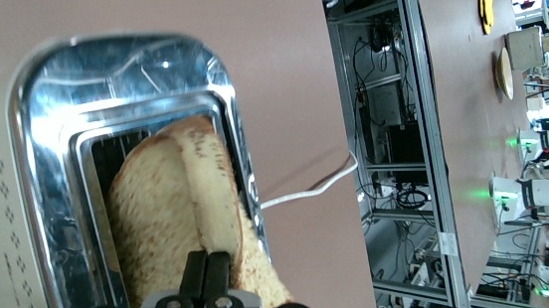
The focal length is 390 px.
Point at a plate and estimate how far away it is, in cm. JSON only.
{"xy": [503, 67], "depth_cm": 197.6}
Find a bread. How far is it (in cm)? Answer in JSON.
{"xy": [174, 206], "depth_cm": 17.5}
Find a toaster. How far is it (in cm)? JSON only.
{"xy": [39, 141], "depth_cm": 17.9}
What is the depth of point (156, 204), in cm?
18.0
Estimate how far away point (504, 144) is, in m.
1.989
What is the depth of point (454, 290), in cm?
128.0
